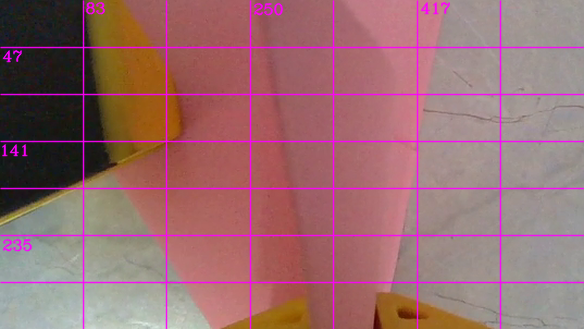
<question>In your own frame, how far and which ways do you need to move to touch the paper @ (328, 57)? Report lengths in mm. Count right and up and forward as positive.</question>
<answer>[-6, +47, +43]</answer>
